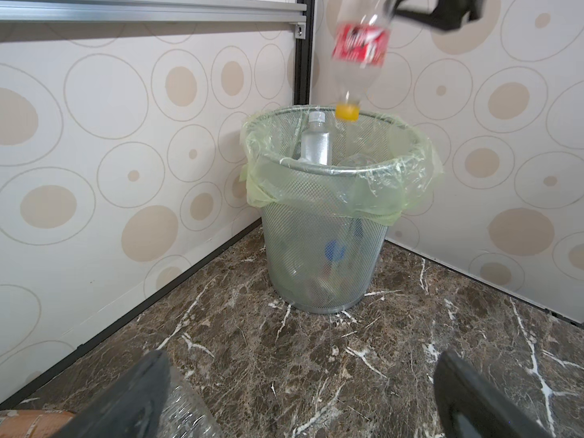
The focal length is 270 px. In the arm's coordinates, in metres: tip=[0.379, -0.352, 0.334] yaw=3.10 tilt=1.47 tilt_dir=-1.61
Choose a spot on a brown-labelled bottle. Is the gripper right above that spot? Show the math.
Brown-labelled bottle: pixel (15, 427)
Going straight down, the gripper lands: below the picture
Gap right in the picture ≈ -0.301 m
Gap up in the picture ≈ 0.079 m
Picture right, in the arm's axes = (cos(yaw), sin(yaw)) = (cos(3.10), sin(3.10)) = (-0.999, 0.042)
Picture up, in the arm's axes = (-sin(yaw), cos(yaw)) = (-0.042, -0.999)
Move = gap right × picture right + gap up × picture up = -0.301 × (-0.999, 0.042) + 0.079 × (-0.042, -0.999) = (0.297, -0.092) m
Target = tip + move = (0.379, -0.352) + (0.297, -0.092) = (0.676, -0.444) m
Distance to move = √(0.297² + (-0.092)²) = 0.311 m
Lined up (within 0.02 m)? 0.311 ≥ 0.02, so no
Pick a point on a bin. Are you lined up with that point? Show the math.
Bin: pixel (327, 239)
Going straight down, the gripper lands: below the picture
Gap right in the picture ≈ 0.044 m
Gap up in the picture ≈ 0.254 m
Picture right, in the arm's axes = (cos(yaw), sin(yaw)) = (cos(3.10), sin(3.10)) = (-0.999, 0.042)
Picture up, in the arm's axes = (-sin(yaw), cos(yaw)) = (-0.042, -0.999)
Move = gap right × picture right + gap up × picture up = 0.044 × (-0.999, 0.042) + 0.254 × (-0.042, -0.999) = (-0.055, -0.252) m
Target = tip + move = (0.379, -0.352) + (-0.055, -0.252) = (0.324, -0.604) m
Distance to move = √((-0.055)² + (-0.252)²) = 0.258 m
Lined up (within 0.02 m)? 0.258 ≥ 0.02, so no
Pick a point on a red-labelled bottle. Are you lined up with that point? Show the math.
Red-labelled bottle: pixel (361, 47)
Going straight down, the gripper lands: below the picture
Gap right in the picture ≈ 0.074 m
Gap up in the picture ≈ 0.325 m
Picture right, in the arm's axes = (cos(yaw), sin(yaw)) = (cos(3.10), sin(3.10)) = (-0.999, 0.042)
Picture up, in the arm's axes = (-sin(yaw), cos(yaw)) = (-0.042, -0.999)
Move = gap right × picture right + gap up × picture up = 0.074 × (-0.999, 0.042) + 0.325 × (-0.042, -0.999) = (-0.088, -0.322) m
Target = tip + move = (0.379, -0.352) + (-0.088, -0.322) = (0.291, -0.674) m
Distance to move = √((-0.088)² + (-0.322)²) = 0.334 m
Lined up (within 0.02 m)? 0.334 ≥ 0.02, so no
